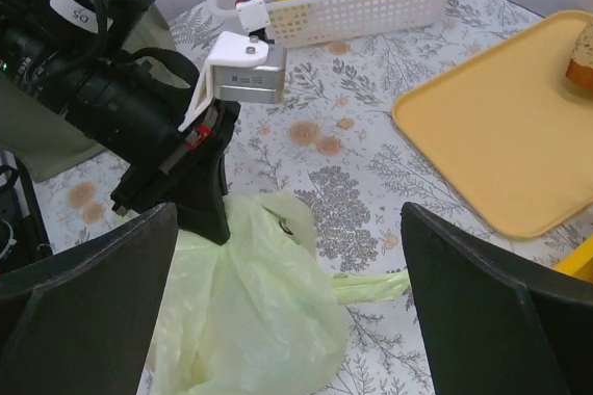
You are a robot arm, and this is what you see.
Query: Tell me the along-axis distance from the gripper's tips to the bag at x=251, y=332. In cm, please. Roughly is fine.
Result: That'd be 1 centimetre.
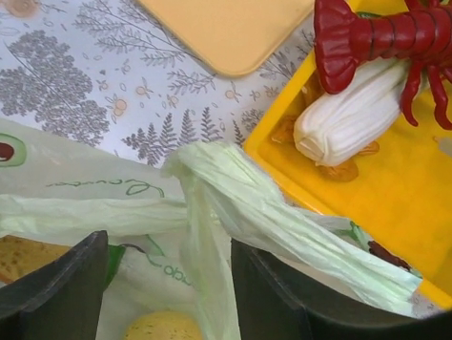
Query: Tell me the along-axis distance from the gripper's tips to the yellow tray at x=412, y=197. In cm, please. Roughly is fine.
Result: That'd be 15 centimetres.
